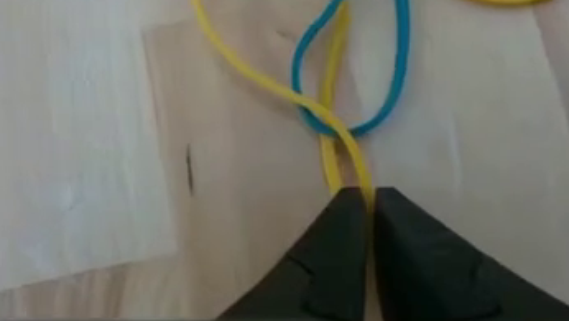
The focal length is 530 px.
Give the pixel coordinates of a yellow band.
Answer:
(268, 50)

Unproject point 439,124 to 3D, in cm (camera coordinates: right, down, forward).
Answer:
(2.9, -0.7, 9.6)

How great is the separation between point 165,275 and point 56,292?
19 mm

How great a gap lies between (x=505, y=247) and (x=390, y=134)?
2.9 cm

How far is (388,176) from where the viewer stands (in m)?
0.10

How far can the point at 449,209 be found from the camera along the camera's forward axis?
3.72 inches

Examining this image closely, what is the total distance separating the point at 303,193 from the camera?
0.10 metres

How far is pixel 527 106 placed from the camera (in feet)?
0.31

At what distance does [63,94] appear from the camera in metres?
0.10

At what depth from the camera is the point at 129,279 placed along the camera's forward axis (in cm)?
9.5

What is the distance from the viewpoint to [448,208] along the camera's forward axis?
0.310 feet

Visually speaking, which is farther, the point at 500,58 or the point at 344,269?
the point at 500,58

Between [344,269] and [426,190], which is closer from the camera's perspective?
[344,269]

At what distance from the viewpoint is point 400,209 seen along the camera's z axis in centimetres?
9.2

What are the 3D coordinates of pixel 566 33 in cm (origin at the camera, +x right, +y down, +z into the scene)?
(5.4, -2.4, 9.7)

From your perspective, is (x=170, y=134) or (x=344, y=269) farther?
(x=170, y=134)

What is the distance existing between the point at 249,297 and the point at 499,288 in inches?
1.20

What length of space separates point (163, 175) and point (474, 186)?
5.6 centimetres
